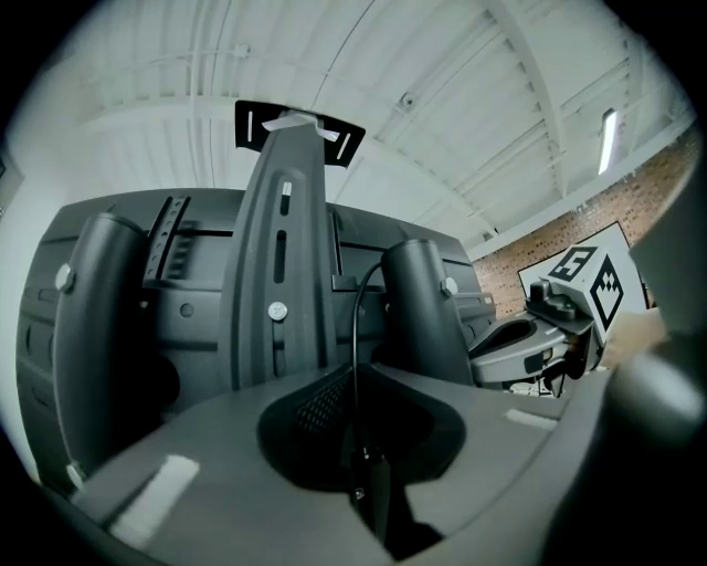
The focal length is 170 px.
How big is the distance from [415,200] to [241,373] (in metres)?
2.319

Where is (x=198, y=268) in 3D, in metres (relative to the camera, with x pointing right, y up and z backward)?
(-0.184, 0.019, -0.156)

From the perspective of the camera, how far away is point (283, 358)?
9.5cm

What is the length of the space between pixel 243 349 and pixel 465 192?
8.660 ft

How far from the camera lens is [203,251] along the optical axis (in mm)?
167

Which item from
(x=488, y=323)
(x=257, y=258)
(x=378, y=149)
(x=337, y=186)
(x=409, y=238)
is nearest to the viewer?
(x=257, y=258)

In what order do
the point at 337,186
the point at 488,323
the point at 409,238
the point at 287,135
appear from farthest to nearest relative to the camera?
1. the point at 337,186
2. the point at 409,238
3. the point at 488,323
4. the point at 287,135

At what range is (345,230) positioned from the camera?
0.919 feet

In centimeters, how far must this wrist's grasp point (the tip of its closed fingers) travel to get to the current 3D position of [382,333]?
3.5

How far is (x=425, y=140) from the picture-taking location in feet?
3.843

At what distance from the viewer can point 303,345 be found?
0.100 m

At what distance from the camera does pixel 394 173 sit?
1499 millimetres

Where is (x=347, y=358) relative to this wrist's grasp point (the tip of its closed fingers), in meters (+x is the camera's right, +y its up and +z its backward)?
(-0.012, -0.006, -0.015)

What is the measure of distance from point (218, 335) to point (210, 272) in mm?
123

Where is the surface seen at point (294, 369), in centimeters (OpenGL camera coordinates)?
(-4.1, -6.0, -10.6)

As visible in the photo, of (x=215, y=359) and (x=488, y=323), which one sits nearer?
(x=215, y=359)

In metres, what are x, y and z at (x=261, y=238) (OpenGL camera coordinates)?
(-0.068, 0.034, -0.113)

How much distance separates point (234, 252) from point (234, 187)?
1902 millimetres

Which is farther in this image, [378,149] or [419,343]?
[378,149]

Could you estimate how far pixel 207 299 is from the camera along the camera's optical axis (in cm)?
8.8

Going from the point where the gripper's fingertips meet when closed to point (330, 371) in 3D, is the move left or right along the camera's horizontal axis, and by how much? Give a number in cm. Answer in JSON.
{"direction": "left", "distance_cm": 2.1}

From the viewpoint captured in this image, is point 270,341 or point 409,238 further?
point 409,238

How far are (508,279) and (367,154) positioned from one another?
314.0cm

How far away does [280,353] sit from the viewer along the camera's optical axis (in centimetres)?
9.5

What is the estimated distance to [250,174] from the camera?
1254 mm

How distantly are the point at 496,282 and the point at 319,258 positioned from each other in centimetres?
367.6

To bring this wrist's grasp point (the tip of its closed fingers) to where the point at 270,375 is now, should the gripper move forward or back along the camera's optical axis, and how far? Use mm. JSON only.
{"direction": "back", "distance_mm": 24}
